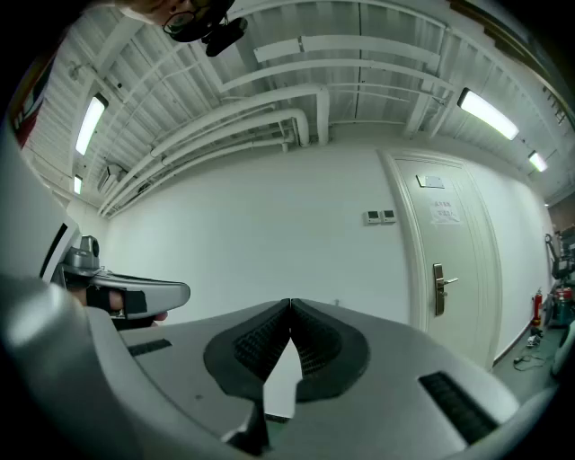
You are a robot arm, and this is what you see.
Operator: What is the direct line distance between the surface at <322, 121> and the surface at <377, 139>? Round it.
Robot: 0.64 meters
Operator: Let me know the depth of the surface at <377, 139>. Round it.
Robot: 1.09 meters
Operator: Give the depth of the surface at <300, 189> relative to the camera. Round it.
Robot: 1.04 meters
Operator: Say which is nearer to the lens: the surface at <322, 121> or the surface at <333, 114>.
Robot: the surface at <322, 121>
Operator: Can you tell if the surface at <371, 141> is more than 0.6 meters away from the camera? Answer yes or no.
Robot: yes
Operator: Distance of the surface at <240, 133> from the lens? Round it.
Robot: 1.27 meters
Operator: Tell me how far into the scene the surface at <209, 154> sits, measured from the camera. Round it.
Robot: 1.21 meters
